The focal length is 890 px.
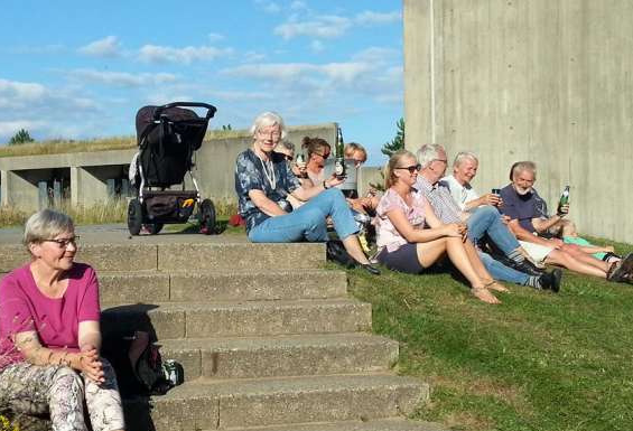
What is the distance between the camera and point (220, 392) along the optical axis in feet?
16.1

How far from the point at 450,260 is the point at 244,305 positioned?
1.92 meters

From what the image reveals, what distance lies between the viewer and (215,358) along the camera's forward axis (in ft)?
17.2

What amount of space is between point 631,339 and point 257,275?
261 centimetres

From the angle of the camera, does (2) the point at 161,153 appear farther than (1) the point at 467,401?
Yes

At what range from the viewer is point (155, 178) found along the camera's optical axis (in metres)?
9.24

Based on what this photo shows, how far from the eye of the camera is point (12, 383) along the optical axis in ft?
14.0

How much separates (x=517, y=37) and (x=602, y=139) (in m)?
1.70

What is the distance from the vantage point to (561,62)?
1156 cm

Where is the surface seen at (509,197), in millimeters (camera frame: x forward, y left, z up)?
(8980, -1921, 178)

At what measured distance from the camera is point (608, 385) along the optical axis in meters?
5.17

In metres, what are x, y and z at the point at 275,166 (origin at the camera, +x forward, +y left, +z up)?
(7.69, 0.36, 0.42)

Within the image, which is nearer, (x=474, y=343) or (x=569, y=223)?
(x=474, y=343)

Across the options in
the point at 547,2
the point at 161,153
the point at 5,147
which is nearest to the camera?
the point at 161,153

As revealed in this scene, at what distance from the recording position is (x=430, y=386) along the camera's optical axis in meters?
5.21

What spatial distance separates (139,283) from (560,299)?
3.33 m

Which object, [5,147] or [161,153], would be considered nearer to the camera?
[161,153]

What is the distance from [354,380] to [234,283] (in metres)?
1.26

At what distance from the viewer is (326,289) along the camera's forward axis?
20.7 ft

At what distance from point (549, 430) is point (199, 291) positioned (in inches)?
98.3

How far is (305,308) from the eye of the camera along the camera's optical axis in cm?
583

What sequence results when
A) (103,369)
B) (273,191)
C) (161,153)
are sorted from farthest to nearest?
(161,153), (273,191), (103,369)

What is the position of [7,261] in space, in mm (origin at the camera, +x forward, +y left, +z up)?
(6066, 2117, -314)
